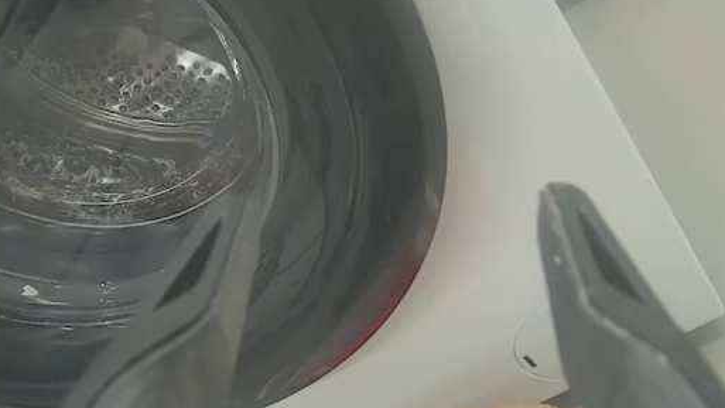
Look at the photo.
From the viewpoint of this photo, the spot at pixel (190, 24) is 42.2cm away.
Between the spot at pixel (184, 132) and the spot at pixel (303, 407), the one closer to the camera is the spot at pixel (184, 132).
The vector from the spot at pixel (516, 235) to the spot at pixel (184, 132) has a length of 23.6cm.
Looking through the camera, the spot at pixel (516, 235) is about 47.1cm away.
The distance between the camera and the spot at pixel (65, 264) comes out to 50.7cm.
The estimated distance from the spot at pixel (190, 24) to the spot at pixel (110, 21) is 4.8cm.
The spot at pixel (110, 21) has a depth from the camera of 42.2cm.
